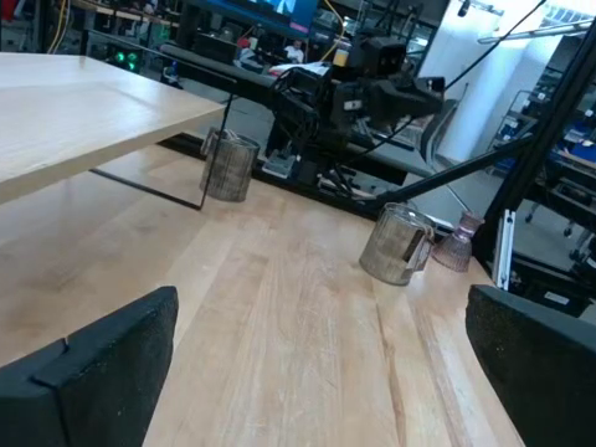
How far away does the spot at pixel (322, 308) sit from the point where this was shot? Reply in plain English.
I'd estimate 44.4 cm.

Roughly how far is the spot at pixel (342, 181) from the spot at pixel (322, 308) in the actual scene? Reply in plain English.
It comes to 40.5 cm.

Find the distance between the spot at pixel (381, 277) and the camera. Reply in plain English.
I'd say 55.4 cm.

Compute the norm of the vector from the spot at pixel (46, 119) to the spot at pixel (381, 277). Reply in plain English.
Around 43.3 cm.

Which of these two is further from the camera: the spot at pixel (337, 302), the spot at pixel (342, 181)? Reply in plain English.
It's the spot at pixel (342, 181).

If you stretched a string from the spot at pixel (515, 199) straight to the spot at pixel (337, 302), how long would it be? Reply in plain English.
About 46.3 cm apart.

